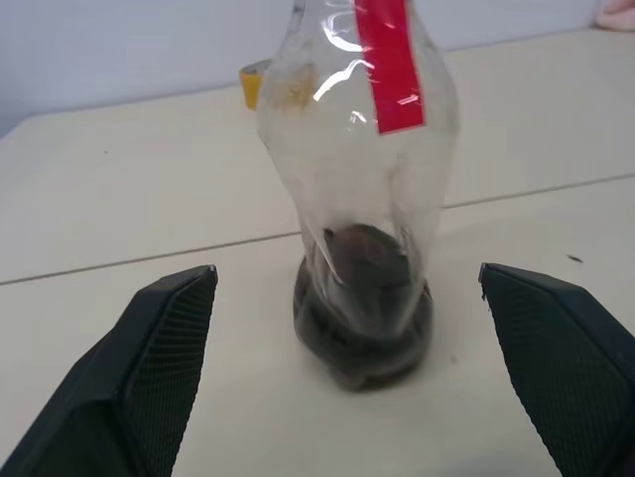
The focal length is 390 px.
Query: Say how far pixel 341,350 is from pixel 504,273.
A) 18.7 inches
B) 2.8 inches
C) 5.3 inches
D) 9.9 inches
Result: B)
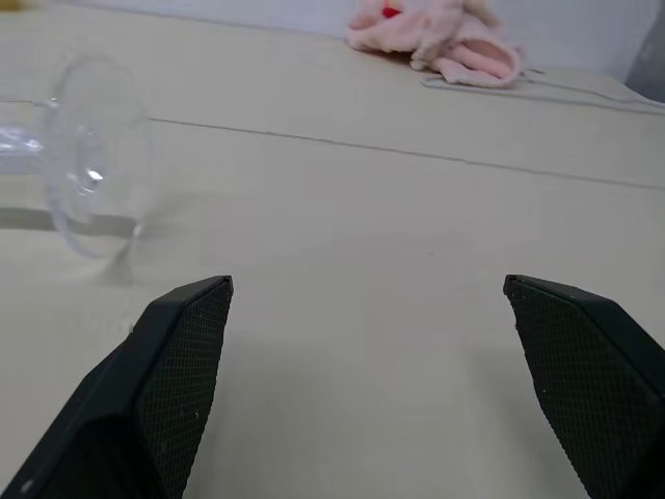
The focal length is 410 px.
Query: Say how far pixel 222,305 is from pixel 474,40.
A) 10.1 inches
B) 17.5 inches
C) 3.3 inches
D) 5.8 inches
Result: B)
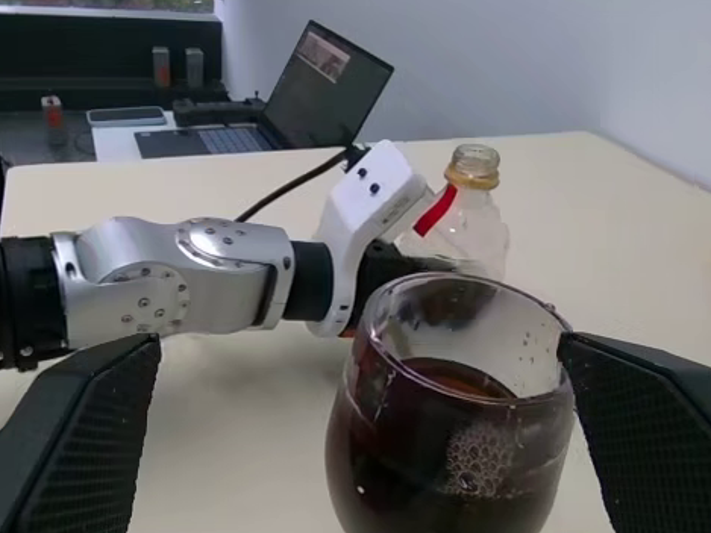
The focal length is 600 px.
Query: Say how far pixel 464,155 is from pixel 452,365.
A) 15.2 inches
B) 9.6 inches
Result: B)
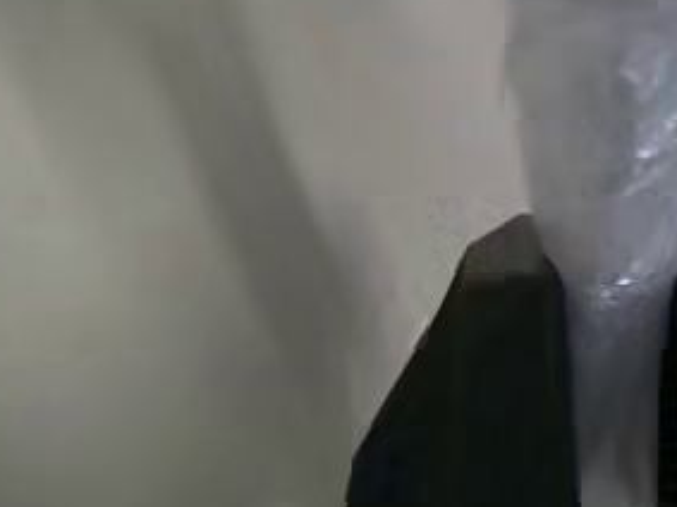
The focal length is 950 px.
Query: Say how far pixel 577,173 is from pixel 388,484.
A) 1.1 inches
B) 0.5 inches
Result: A)
